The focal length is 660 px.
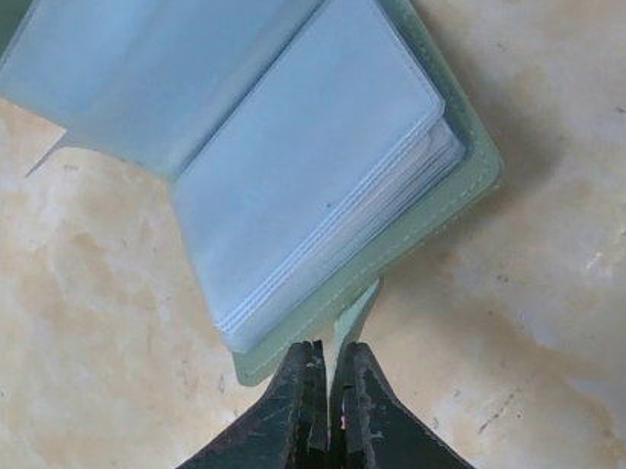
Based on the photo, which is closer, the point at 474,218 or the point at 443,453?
the point at 443,453

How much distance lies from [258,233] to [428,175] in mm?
52

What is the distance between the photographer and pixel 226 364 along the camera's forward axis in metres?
0.234

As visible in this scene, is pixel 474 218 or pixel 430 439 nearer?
pixel 430 439

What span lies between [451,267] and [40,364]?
0.206 metres

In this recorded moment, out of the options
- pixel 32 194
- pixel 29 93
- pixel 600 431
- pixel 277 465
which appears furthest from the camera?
pixel 32 194

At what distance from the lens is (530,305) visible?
16.9 cm

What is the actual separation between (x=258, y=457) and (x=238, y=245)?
0.358 ft

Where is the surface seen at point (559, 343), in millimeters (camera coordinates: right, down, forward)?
(64, 28, 164)

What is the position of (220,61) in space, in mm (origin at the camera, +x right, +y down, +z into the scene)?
(-26, -49, 191)

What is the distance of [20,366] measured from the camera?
1.017 ft

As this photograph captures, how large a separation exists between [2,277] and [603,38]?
275mm

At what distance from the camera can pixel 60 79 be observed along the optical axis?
18.5 cm

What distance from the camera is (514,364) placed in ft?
0.564

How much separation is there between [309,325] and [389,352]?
31 mm

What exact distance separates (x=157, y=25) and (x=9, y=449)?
0.237 meters

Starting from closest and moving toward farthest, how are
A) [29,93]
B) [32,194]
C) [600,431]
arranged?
[600,431] → [29,93] → [32,194]

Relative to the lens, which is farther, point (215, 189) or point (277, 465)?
point (215, 189)

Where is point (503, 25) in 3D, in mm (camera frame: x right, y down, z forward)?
(49, -54, 170)

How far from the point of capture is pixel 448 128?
153 mm

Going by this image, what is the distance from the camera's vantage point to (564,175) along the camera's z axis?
0.162 m

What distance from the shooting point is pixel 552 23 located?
16.3 centimetres

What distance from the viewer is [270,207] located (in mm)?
182
